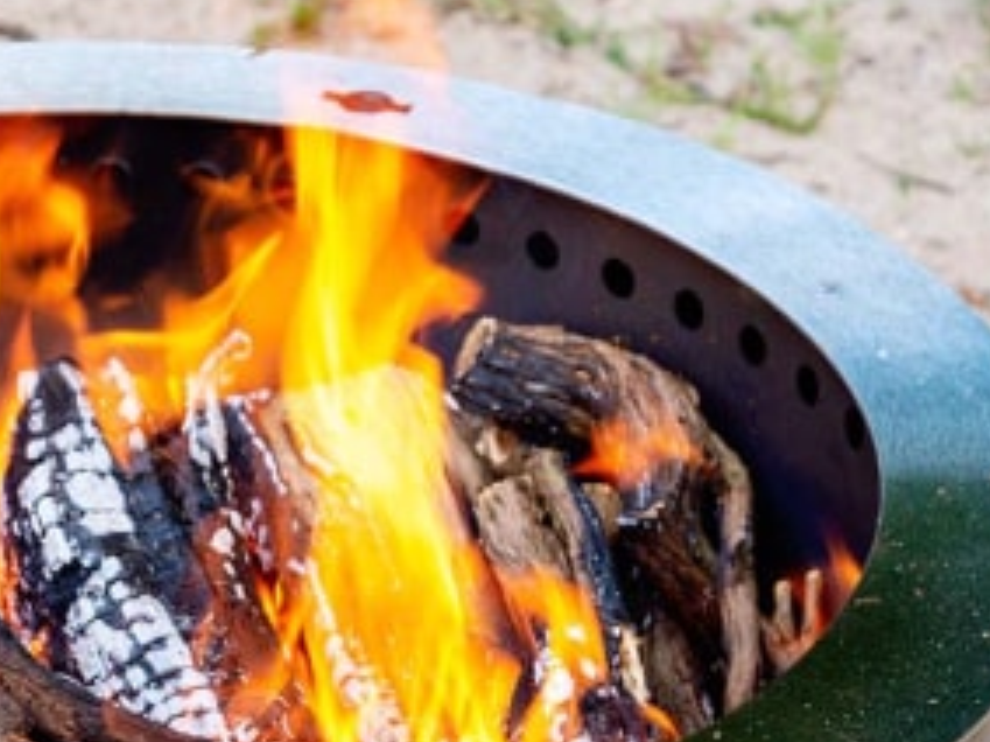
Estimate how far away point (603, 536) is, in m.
2.604
